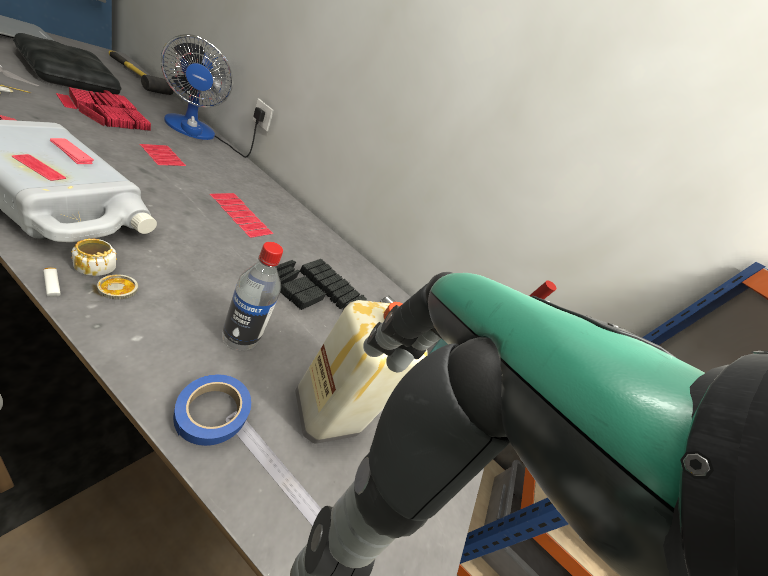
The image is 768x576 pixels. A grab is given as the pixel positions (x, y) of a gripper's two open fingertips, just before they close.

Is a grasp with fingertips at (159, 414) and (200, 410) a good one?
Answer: Yes

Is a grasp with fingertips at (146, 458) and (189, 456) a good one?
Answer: No

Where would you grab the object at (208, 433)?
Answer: [[168, 403], [197, 407]]

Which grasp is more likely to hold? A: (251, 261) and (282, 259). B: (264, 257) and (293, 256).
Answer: A

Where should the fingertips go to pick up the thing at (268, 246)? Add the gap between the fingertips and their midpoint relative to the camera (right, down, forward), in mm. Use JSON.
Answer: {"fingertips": [[251, 256], [283, 267]], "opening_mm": 55, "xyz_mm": [-201, -46, 534]}

